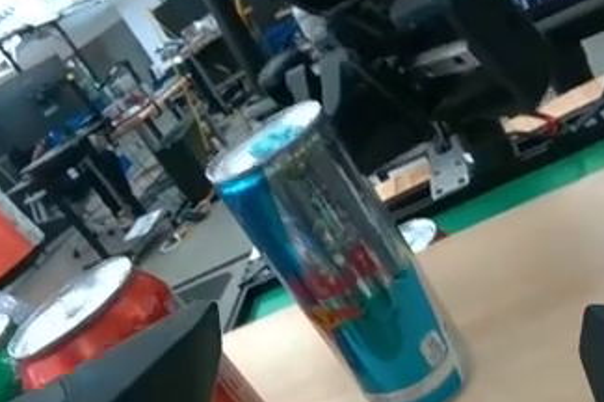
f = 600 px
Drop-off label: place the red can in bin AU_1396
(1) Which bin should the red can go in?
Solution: AU_1396
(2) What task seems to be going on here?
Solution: Picking up or sorting drinks
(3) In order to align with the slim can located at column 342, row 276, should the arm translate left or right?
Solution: It's left for the slim can located at column 342, row 276.
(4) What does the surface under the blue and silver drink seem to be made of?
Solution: Light-coloured wood
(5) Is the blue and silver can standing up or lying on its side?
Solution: It is standing upright.
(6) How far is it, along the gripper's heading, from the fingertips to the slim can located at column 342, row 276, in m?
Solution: Something like 0.112 metres.
